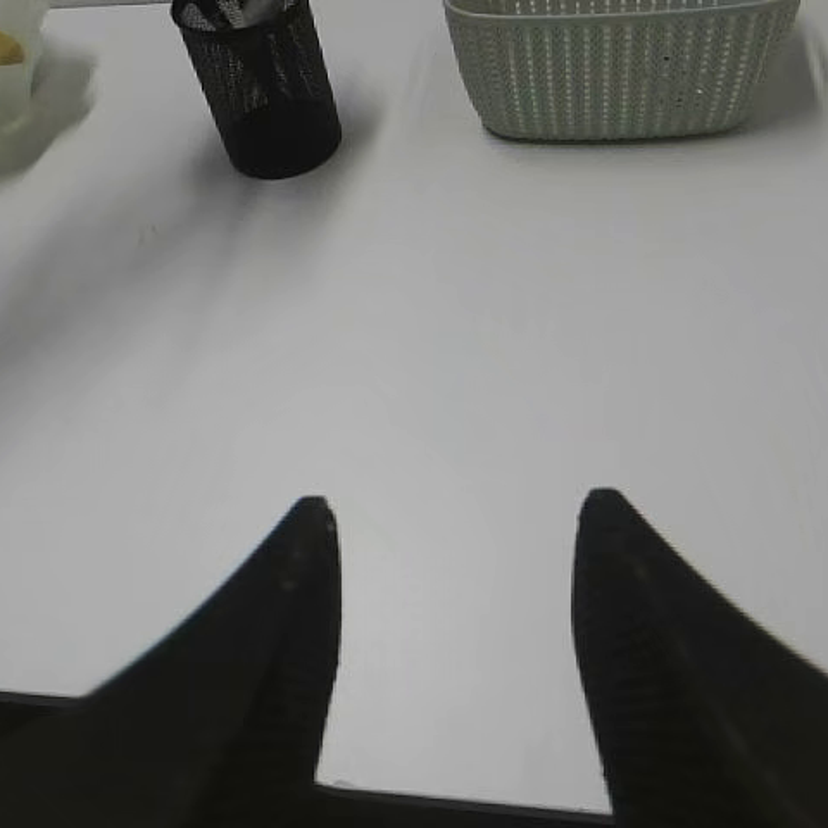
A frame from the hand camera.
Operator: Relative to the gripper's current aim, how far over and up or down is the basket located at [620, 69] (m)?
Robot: right 0.094 m, up 0.037 m
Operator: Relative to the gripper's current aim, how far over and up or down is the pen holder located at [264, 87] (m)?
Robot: left 0.102 m, up 0.026 m
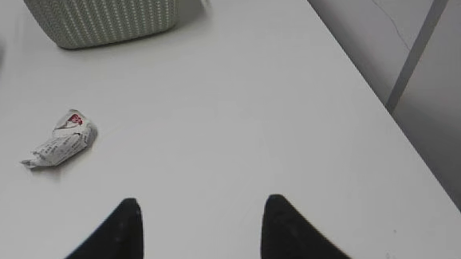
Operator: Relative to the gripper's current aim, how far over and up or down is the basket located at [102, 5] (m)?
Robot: left 0.108 m, up 0.033 m
